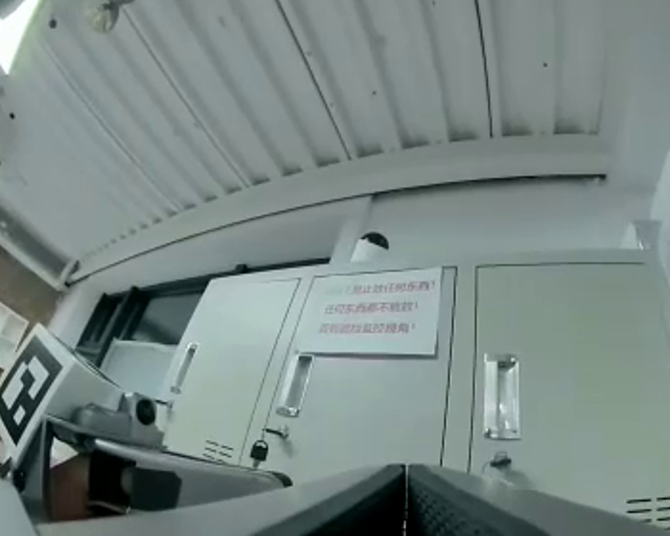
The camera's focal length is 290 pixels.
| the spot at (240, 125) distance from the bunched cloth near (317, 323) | can't see any bunched cloth |
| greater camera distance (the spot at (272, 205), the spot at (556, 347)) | the spot at (272, 205) |
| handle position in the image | (500, 399) |
